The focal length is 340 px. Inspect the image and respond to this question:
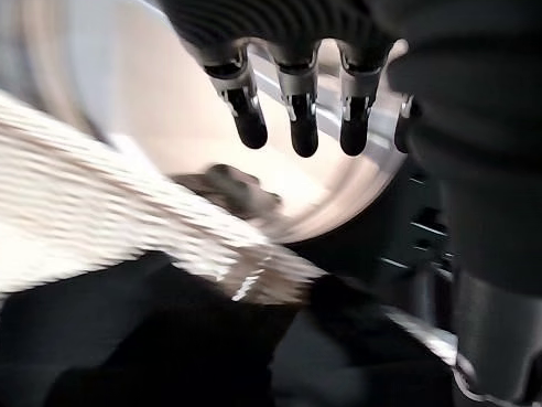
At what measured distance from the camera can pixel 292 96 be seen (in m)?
0.15

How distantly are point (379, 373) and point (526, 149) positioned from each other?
106mm

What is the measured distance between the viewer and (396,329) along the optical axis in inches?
5.55

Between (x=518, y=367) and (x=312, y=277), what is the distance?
113 millimetres

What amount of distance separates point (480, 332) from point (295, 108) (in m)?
0.12

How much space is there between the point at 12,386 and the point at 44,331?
0.92 inches

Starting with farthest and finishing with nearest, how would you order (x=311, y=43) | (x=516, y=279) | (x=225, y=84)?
(x=225, y=84) → (x=311, y=43) → (x=516, y=279)

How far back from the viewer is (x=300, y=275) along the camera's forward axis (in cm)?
17.4

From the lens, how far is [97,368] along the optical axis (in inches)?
5.25

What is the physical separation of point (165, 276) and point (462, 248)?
150mm

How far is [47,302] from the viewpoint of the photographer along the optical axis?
0.530ft

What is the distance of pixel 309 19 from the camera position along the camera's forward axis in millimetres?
79

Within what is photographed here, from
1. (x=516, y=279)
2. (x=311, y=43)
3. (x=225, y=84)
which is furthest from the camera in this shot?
(x=225, y=84)

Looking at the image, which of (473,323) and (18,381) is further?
(18,381)

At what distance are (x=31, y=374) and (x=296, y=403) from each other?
0.322ft

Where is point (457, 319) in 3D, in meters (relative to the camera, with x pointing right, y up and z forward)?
(0.043, -0.027, 0.074)

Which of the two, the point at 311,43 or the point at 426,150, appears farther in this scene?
the point at 311,43

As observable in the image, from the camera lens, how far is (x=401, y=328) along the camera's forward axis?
141 millimetres

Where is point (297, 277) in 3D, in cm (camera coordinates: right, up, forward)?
(1.4, -3.8, 17.3)

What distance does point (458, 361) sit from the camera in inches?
3.10

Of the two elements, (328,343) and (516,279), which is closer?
(516,279)

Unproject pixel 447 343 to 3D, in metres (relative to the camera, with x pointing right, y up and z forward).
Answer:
(0.077, -0.061, 0.138)

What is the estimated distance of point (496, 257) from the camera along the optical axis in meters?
0.06
